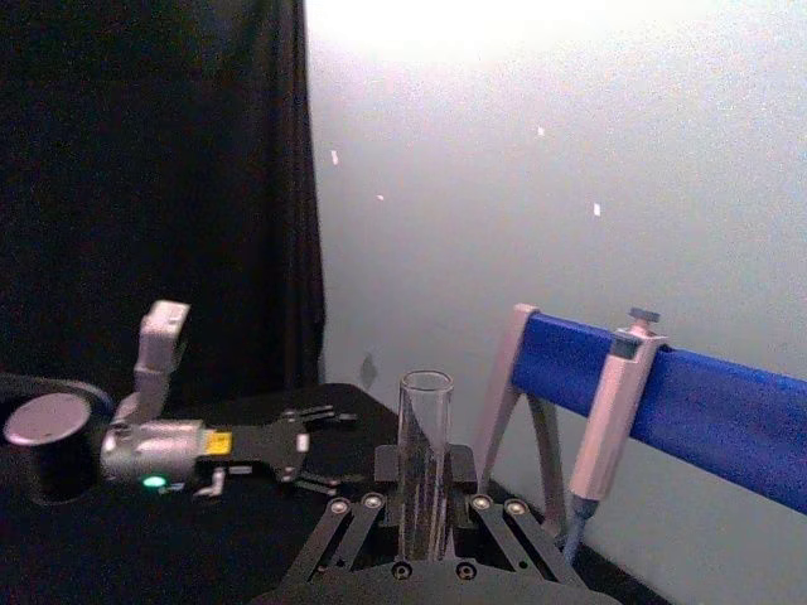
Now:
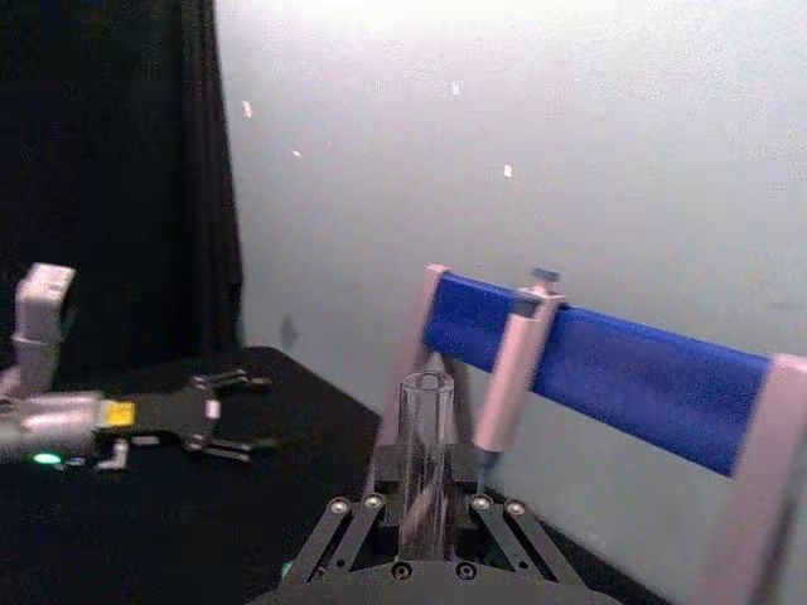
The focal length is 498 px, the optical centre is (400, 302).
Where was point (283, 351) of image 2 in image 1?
[362, 388]
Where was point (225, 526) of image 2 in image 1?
hidden
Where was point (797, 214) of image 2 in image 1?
out of view
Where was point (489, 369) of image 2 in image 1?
[585, 413]
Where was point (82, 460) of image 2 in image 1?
[182, 485]
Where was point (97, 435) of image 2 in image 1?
[199, 462]
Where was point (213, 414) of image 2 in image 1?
[303, 447]
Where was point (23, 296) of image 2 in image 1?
[146, 330]
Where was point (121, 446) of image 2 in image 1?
[219, 474]
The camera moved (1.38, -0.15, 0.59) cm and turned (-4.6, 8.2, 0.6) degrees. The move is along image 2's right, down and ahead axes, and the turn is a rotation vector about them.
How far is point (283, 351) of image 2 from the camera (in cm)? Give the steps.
Same point in image 1: (362, 388)
Lens distortion: small
With the camera's turn undone = (362, 388) rotated by (4.6, -8.2, -0.6) degrees = (291, 349)
Disparity in x = 291 − 283 = 8 px, too small to triangulate
Estimated depth ≈ 97.0 cm
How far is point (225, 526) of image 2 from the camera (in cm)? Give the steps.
Same point in image 1: hidden, so can't triangulate
Estimated depth ≈ 50.0 cm
